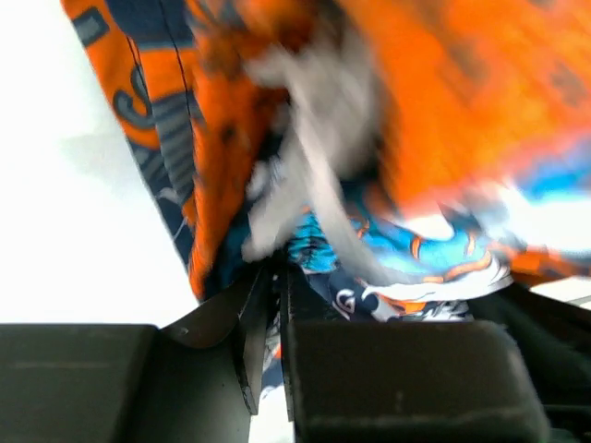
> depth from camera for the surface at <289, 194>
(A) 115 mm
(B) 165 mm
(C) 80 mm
(A) 115 mm
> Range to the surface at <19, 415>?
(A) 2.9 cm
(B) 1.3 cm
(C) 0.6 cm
(A) 2.9 cm
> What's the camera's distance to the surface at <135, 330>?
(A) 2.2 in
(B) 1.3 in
(B) 1.3 in
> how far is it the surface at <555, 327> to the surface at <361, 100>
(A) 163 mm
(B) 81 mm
(A) 163 mm
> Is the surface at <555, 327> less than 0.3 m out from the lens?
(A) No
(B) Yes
(B) Yes
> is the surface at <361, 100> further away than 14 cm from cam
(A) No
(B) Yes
(A) No
